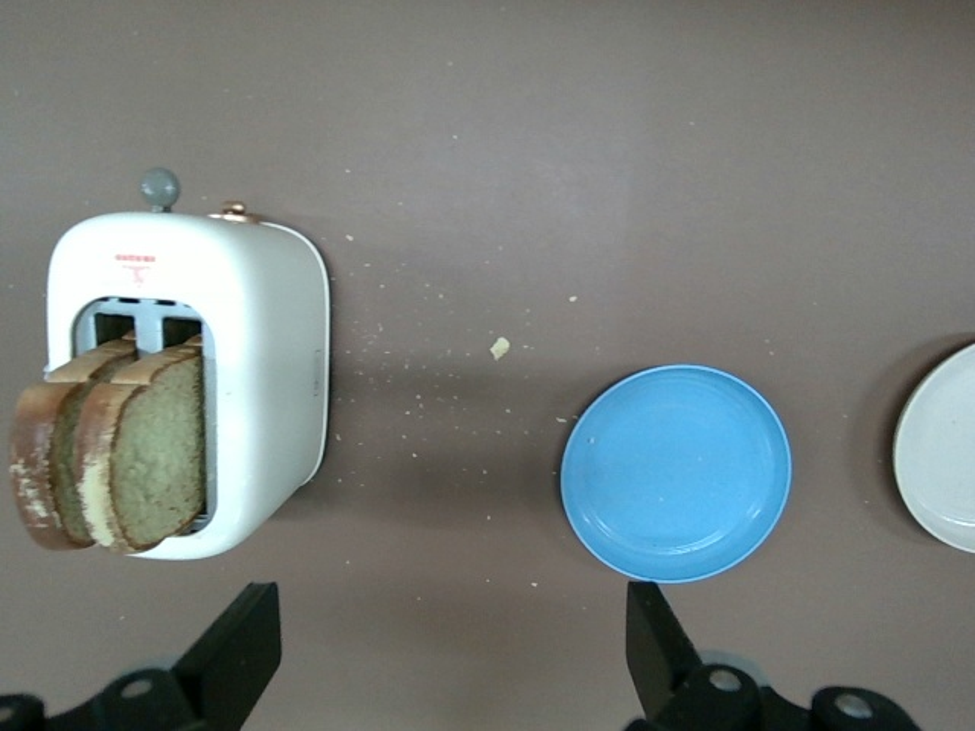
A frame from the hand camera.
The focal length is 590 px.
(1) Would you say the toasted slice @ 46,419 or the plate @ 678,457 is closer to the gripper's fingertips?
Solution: the toasted slice
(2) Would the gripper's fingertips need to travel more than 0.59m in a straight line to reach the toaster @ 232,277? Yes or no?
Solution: no
